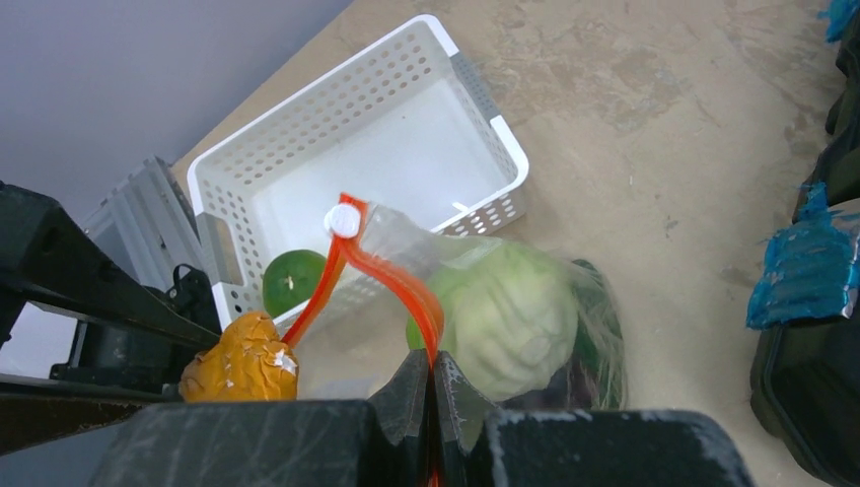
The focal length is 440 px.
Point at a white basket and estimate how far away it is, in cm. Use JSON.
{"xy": [389, 134], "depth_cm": 48.9}
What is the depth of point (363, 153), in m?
0.49
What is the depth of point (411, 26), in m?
0.42
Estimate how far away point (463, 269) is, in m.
0.24
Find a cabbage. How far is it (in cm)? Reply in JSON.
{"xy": [506, 296], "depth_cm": 22.6}
